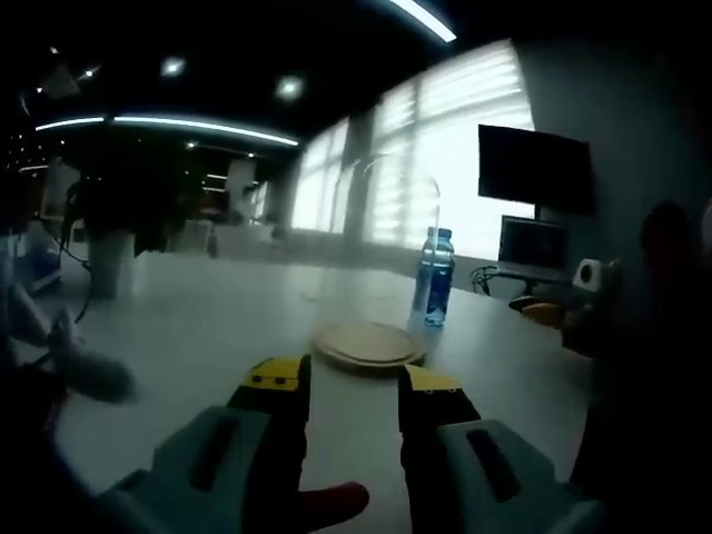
Next, the distance between the surface at (461, 221) and the surface at (201, 330). Report lengths in cm. Answer: 170.1
how far is it the surface at (290, 362) to the surface at (429, 162)
Report lengths in cm. Answer: 206.6
Which is more close to camera, the surface at (189, 409) or the surface at (461, 221)? Answer: surface at (189, 409)
Do you think the surface at (290, 362) or the surface at (201, 330) is closer to the camera? Answer: surface at (290, 362)
the surface at (429, 162) or the surface at (320, 458) nearer to camera Answer: surface at (320, 458)
Distance, the surface at (320, 458) to the surface at (441, 79) in cm? Answer: 258.0
depth from camera for the surface at (441, 79)
Report lengths in cm. Answer: 169.5
